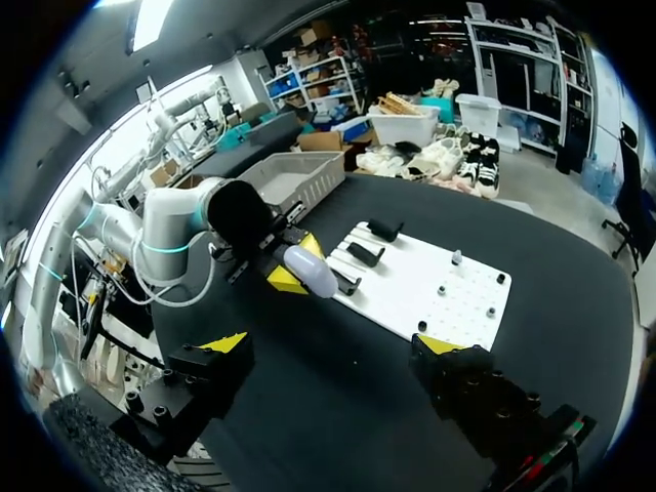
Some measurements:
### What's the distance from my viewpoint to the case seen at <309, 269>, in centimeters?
approx. 18.7 cm

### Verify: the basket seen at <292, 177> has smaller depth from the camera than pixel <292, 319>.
no

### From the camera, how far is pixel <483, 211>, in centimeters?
approx. 35.5 cm

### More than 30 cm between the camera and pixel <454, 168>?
yes

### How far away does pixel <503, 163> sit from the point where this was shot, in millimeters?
approx. 1648 mm

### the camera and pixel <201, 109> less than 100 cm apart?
no

